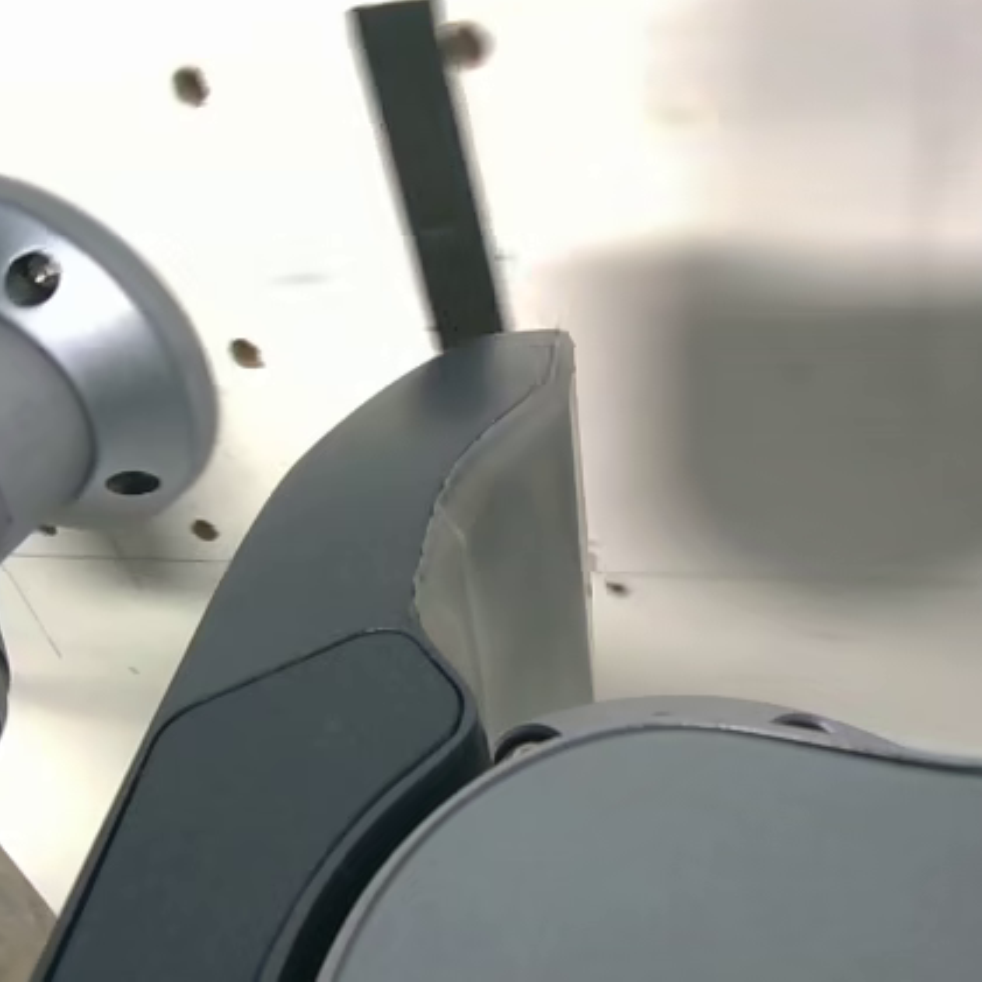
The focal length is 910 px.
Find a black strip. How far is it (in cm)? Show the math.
Pixel: (411, 96)
Opposite edges: (396, 179), (466, 162)
Size in the image = sqrt((466 - 396)**2 + (179 - 162)**2) = 72 px
Physical size ~ 1.6 cm
Distance = focal length * physical size / size in the image = 910 * 1.6 / 72 = 20.2 cm
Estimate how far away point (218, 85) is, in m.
0.195
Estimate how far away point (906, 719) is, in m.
0.262
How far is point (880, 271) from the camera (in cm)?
19.0
